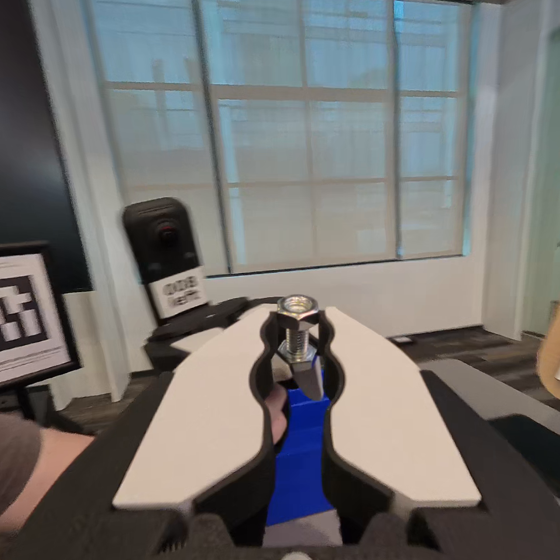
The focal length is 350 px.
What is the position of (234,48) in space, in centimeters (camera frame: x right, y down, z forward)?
(-30.9, -164.3, 287.6)

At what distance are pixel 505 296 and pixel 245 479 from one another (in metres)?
3.743

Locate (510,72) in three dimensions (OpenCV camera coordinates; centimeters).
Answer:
(193.4, -168.0, 307.2)

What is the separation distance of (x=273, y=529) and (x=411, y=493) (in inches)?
16.10

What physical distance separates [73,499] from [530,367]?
307.3 centimetres

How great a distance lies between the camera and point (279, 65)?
9.658 ft

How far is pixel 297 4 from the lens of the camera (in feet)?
9.616

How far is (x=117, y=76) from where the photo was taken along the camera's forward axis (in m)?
2.755

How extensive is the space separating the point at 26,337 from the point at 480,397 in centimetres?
97.6

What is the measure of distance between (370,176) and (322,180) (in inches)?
17.16

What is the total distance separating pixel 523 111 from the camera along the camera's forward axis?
2.947 meters

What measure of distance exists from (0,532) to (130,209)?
1.190 ft

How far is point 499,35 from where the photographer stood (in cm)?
316.6

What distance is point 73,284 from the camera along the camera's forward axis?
1.343 m

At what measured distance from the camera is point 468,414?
7.5 centimetres

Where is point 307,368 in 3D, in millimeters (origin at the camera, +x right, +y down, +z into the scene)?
(13, 40, 150)

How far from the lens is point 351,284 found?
3136 millimetres

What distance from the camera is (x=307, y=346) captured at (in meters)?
0.149
